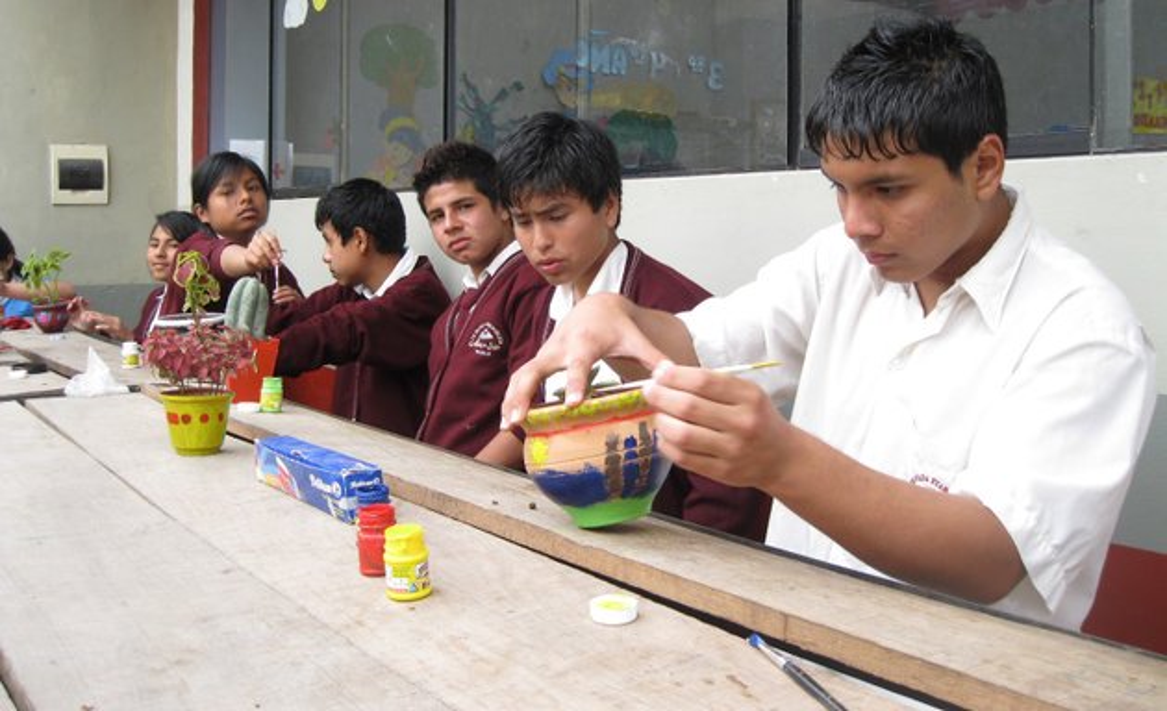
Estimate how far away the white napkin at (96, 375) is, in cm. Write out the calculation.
Opposite edges: (64, 389), (130, 390)
Physical size ≈ 15.8 cm
Size in the image = √((130 - 64)² + (390 - 389)²) = 66 px
Focal length ≈ 1080 px
Distance from the camera = focal length × physical size / size in the image = 1080 × 15.8 / 66 = 258.5 cm
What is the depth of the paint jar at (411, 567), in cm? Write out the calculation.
Opposite edges: (403, 522), (410, 602)
Physical size ≈ 8.4 cm
Size in the image = √((410 - 403)² + (602 - 522)²) = 80 px
Distance from the camera = focal length × physical size / size in the image = 1080 × 8.4 / 80 = 113.4 cm
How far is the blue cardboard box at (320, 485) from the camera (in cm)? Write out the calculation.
Opposite edges: (256, 441), (386, 488)
Physical size ≈ 19.7 cm
Size in the image = √((386 - 256)² + (488 - 441)²) = 138 px
Distance from the camera = focal length × physical size / size in the image = 1080 × 19.7 / 138 = 154.2 cm
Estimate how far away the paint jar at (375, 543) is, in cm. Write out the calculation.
Opposite edges: (376, 503), (376, 577)
Physical size ≈ 8.4 cm
Size in the image = 577 - 503 = 74 px
Distance from the camera = focal length × physical size / size in the image = 1080 × 8.4 / 74 = 122.6 cm
